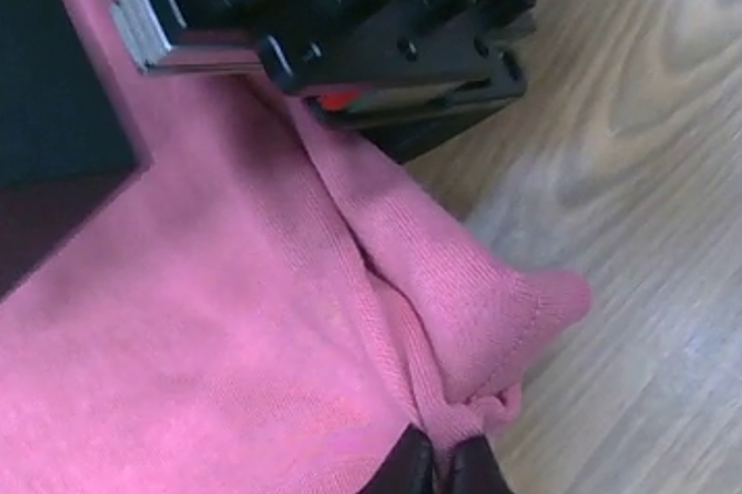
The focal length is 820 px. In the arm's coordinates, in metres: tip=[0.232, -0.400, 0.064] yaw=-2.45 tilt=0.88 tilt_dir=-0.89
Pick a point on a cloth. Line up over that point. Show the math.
Cloth: pixel (213, 366)
Spot straight below the gripper: (451, 419)
Offset right in the image ≈ -0.047 m
Offset up in the image ≈ 0.014 m
Image right, in the arm's axes = (cos(yaw), sin(yaw)) = (cos(-2.45), sin(-2.45)) = (-0.770, -0.638)
Image up, in the arm's axes = (-sin(yaw), cos(yaw)) = (0.638, -0.770)
Move = offset right * image right + offset up * image up = -0.047 * (-0.770, -0.638) + 0.014 * (0.638, -0.770) = (0.045, 0.019) m
Target = tip + move = (0.232, -0.400) + (0.045, 0.019) = (0.277, -0.381) m
Distance to move = sqrt(0.045^2 + 0.019^2) = 0.049 m
Lined up before moving (within 0.02 m)? 0.049 >= 0.02, so no
